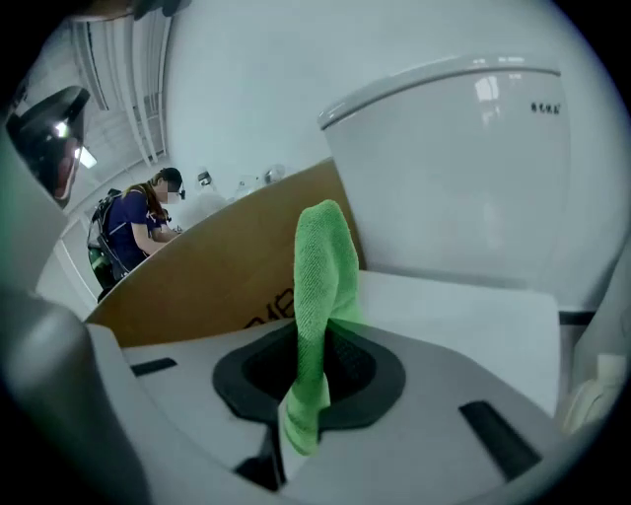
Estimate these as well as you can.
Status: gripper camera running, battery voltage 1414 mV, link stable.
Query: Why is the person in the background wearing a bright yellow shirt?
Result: The shirt is dark blue, not yellow.
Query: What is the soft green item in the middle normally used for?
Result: Wiping and cleaning surfaces.
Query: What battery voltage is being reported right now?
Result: The reported battery voltage is 1414 mV.
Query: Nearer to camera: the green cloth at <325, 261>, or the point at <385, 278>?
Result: The green cloth at <325, 261>
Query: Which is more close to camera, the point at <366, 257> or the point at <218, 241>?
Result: The point at <218, 241>
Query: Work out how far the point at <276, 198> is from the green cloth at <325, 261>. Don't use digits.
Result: Twenty-one centimetres
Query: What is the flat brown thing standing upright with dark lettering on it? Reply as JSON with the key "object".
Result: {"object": "cardboard"}
